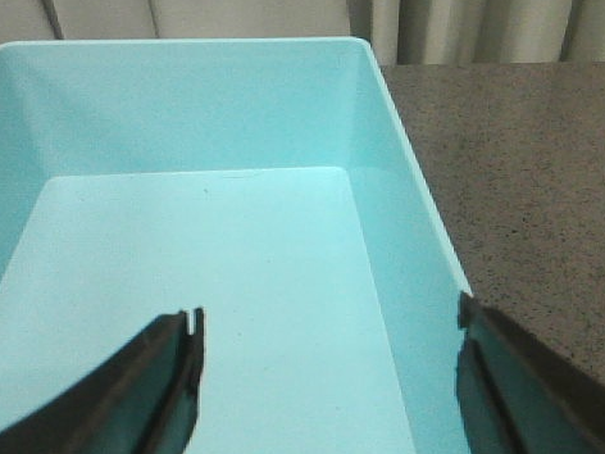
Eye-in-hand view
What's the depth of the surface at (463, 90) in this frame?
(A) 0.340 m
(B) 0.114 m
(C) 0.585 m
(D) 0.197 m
C
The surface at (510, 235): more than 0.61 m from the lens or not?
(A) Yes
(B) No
B
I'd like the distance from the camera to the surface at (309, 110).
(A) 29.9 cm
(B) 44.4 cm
B
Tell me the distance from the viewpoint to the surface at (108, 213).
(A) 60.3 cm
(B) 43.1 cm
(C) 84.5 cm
B
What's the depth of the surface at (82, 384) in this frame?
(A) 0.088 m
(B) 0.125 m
A
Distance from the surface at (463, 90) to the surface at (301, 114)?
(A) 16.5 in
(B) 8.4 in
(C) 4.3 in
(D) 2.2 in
B
